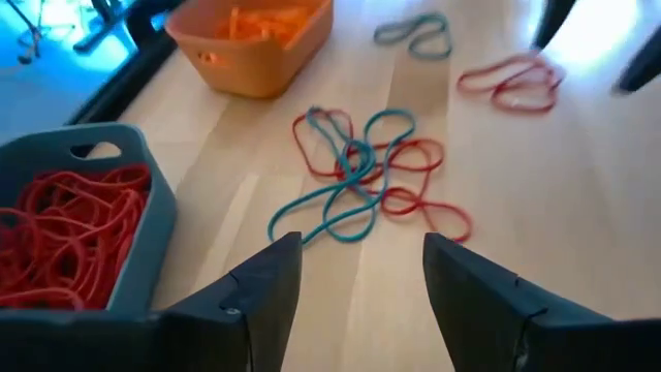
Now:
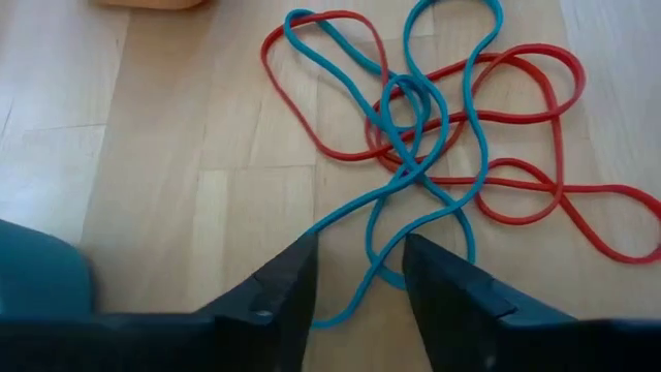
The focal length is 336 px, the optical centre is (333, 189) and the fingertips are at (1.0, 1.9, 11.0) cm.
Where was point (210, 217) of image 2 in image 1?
[244, 193]
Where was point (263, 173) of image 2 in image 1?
[278, 176]
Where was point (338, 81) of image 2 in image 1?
[328, 141]
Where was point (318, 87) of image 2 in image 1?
[317, 142]
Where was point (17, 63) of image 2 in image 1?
[162, 112]
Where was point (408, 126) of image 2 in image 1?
[356, 165]
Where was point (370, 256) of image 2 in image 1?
[324, 220]
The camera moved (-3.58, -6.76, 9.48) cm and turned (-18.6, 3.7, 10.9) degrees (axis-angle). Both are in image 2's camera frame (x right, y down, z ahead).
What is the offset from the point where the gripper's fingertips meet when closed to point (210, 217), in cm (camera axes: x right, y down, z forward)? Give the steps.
In image 1: (244, 193)
Lens distortion: small
With the camera's turn undone = (244, 193) rotated by (18.6, -3.7, -10.9) degrees = (208, 101)
Shift in y = 101 - 217 = -116 px
Pixels from centre = 101 - 189 = -88 px
Depth = (focal length * move down - pixels from centre * move ahead) / shift = (336 * (-6.76) - (-88) * 9.48) / (-116) = (-2271.36 - (-834.24)) / (-116) = -1437.12 / (-116) = 12.4 cm
Right of the camera = (x - centre x) * depth / focal length = (210 - 333) * 12.4 / 336 = -4.5 cm
Down from the camera = (y - centre y) * depth / focal length = (217 - 189) * 12.4 / 336 = 1.0 cm
From the fingertips = (right, down, depth) - fingertips = (-4.5, 1.0, 12.4) - (1.0, 1.9, 11.0) = (-5.5, -0.9, 1.4) cm
Is that point where the fingertips would close? no
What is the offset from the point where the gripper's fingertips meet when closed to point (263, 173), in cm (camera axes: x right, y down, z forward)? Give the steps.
In image 1: (278, 176)
Lens distortion: small
With the camera's turn undone = (278, 176) rotated by (18.6, -3.7, -10.9) degrees = (239, 75)
Shift in y = 75 - 173 = -98 px
Pixels from centre = 75 - 189 = -114 px
Depth = (focal length * move down - pixels from centre * move ahead) / shift = (336 * (-6.76) - (-114) * 9.48) / (-98) = (-2271.36 - (-1080.72)) / (-98) = -1190.64 / (-98) = 12.1 cm
Right of the camera = (x - centre x) * depth / focal length = (263 - 333) * 12.1 / 336 = -2.5 cm
Down from the camera = (y - centre y) * depth / focal length = (173 - 189) * 12.1 / 336 = -0.6 cm
From the fingertips = (right, down, depth) - fingertips = (-2.5, -0.6, 12.1) - (1.0, 1.9, 11.0) = (-3.5, -2.5, 1.1) cm
Is that point where the fingertips would close? no
